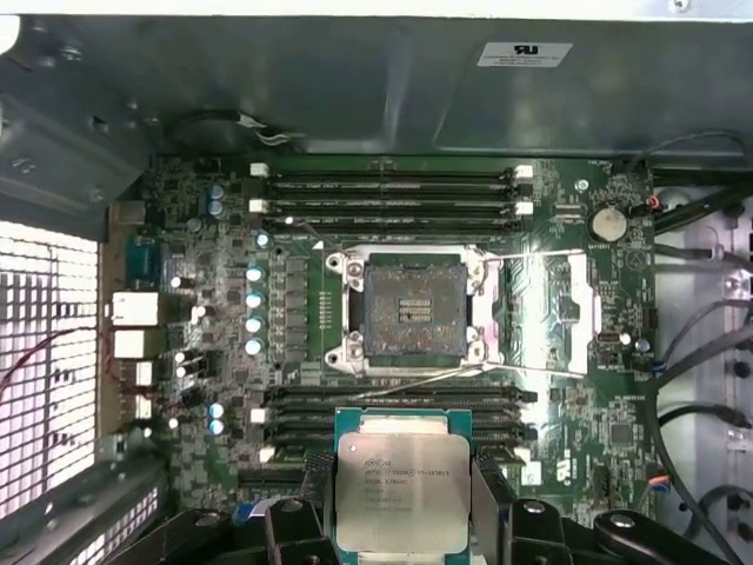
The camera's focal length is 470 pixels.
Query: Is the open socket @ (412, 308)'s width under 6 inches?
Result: Yes
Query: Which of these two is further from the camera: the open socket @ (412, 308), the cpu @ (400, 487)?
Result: The open socket
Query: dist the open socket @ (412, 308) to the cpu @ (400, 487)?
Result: 131 millimeters
